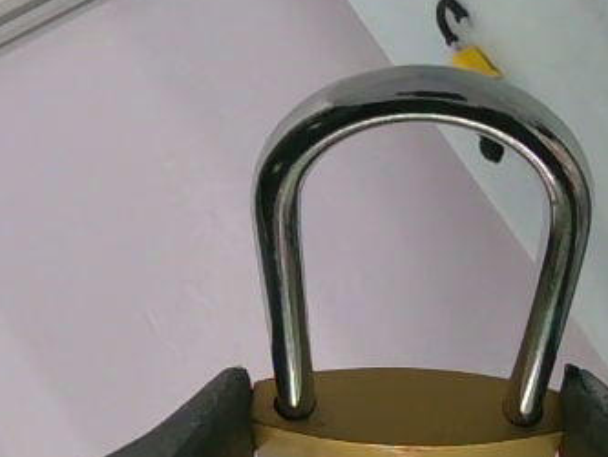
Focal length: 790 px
more distant of the surface at <607, 161> / the surface at <439, 222>:
surface at <439, 222>
sensor-to-surface at <174, 425> distance (inches):
4.5
distance from camera to the surface at <294, 44> (inches):
34.0
straight-line distance the surface at <174, 425> to the surface at <183, 158> (inches):
28.7
the surface at <234, 37> to the surface at <294, 44> straight line (inches):
2.5
the surface at <183, 158> camera distance (inches):
32.6
